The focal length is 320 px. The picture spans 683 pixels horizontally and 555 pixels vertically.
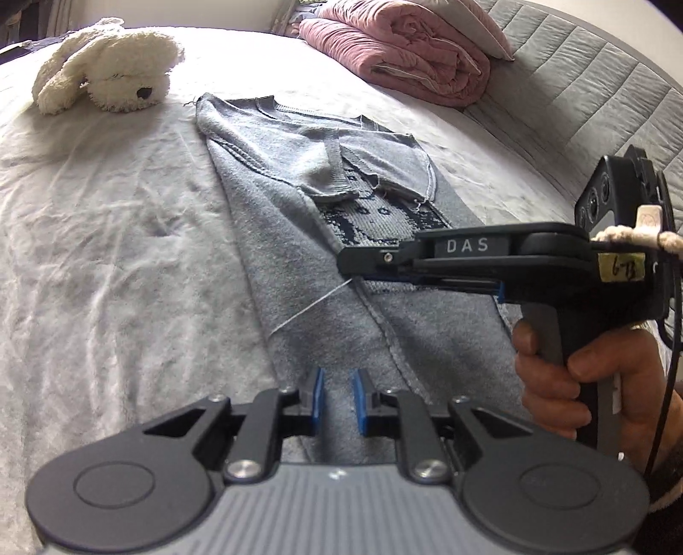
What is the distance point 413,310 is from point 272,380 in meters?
0.112

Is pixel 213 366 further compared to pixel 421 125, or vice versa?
pixel 421 125

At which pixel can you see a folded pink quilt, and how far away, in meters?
(405, 47), 0.709 meters

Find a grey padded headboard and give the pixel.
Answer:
(597, 85)

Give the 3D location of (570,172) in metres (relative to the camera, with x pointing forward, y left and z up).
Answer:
(0.683, -0.677, 0.371)

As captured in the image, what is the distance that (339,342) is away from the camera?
0.582ft

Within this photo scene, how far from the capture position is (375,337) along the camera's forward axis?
0.187m

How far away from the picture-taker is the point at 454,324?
226 millimetres

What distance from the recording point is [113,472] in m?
0.050

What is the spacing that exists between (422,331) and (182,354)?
5.92 inches

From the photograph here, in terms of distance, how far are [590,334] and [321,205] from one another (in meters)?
0.221

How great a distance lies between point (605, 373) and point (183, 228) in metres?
0.266

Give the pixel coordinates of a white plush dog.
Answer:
[106, 64]

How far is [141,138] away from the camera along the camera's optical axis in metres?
0.244

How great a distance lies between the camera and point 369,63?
708 millimetres

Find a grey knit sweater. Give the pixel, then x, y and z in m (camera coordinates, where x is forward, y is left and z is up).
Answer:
(299, 239), at (0.208, 0.025, 0.040)

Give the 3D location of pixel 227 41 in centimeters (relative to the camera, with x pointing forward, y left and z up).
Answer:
(67.9, 32.9, 77.8)

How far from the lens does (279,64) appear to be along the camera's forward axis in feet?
1.941

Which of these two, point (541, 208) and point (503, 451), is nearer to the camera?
point (503, 451)

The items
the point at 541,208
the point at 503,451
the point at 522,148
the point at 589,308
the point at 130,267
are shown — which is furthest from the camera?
the point at 522,148

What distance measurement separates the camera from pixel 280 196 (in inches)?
8.80
